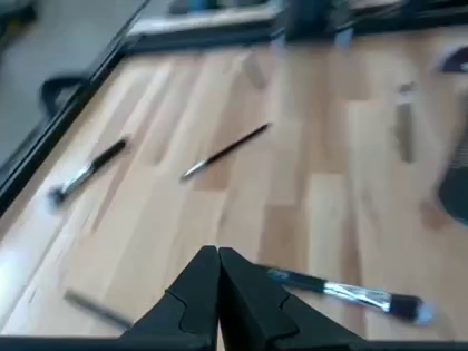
**Should an alarm that triggers when the dark-handled brush located at (406, 306) is left of the gripper in the camera view stay silent?**
Yes.

**If you push the silver ferrule located at (351, 293) sideways from its right side, as seen from the camera, does it move toward the gripper or away from the gripper?**
Toward the gripper.

